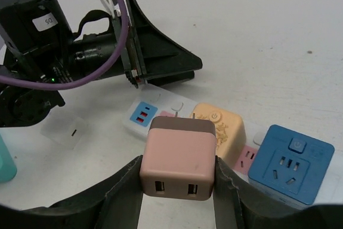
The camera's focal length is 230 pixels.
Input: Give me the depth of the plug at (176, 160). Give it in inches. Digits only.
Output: 4.9
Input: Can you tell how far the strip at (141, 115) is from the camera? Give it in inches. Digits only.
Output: 13.7
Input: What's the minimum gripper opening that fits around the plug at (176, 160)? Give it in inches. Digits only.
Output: 1.5
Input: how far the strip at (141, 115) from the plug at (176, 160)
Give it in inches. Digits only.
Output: 9.3
